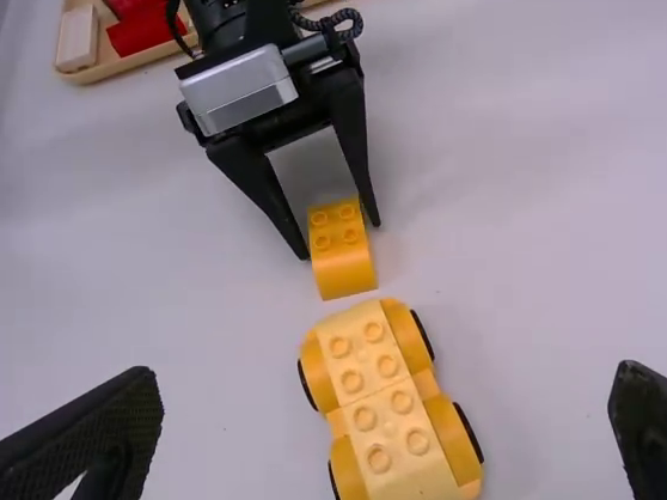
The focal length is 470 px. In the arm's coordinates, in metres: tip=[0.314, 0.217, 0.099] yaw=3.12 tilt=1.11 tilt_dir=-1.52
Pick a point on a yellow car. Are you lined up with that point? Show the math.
Yellow car: pixel (404, 445)
Going straight down, the gripper lands at: (422, 470)
Error right in the picture ~ -0.005 m
Error up in the picture ~ 0.008 m
Picture right, in the arm's axes = (cos(yaw), sin(yaw)) = (cos(3.12), sin(3.12)) = (-1.000, 0.022)
Picture up, in the arm's axes = (-sin(yaw), cos(yaw)) = (-0.022, -1.000)
Move = error right * picture right + error up * picture up = -0.005 * (-1.000, 0.022) + 0.008 * (-0.022, -1.000) = (0.005, -0.008) m
Target = tip + move = (0.314, 0.217) + (0.005, -0.008) = (0.319, 0.209) m
Distance to move = sqrt(0.005**2 + (-0.008)**2) = 0.009 m
Lined up (within 0.02 m)? 0.009 < 0.02, so yes
